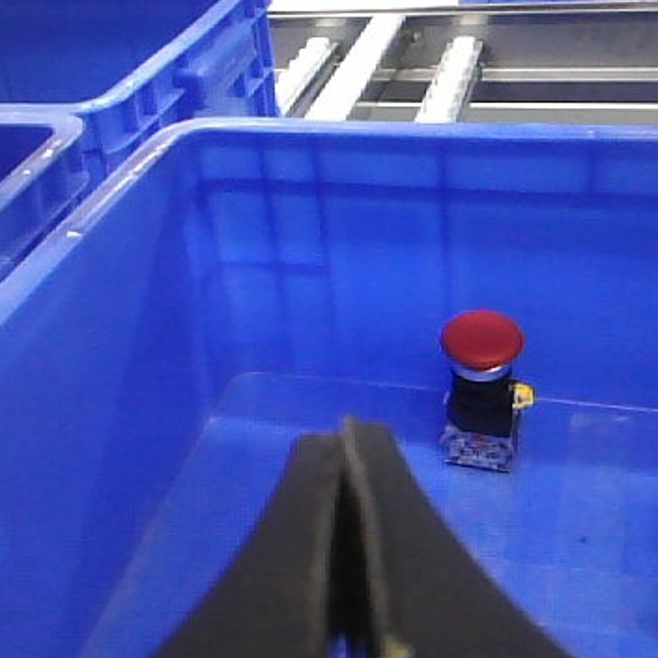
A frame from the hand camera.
The width of the red button is 3.6 centimeters.
